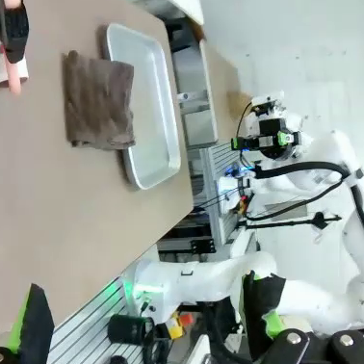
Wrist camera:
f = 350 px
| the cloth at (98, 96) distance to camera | 0.60 m |
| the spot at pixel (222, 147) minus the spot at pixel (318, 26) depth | -0.91 m |
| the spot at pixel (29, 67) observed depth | 0.46 m |
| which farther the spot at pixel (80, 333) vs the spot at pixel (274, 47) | the spot at pixel (274, 47) |
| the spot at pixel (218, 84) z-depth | 2.15 m |
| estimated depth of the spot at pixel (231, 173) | 2.29 m |
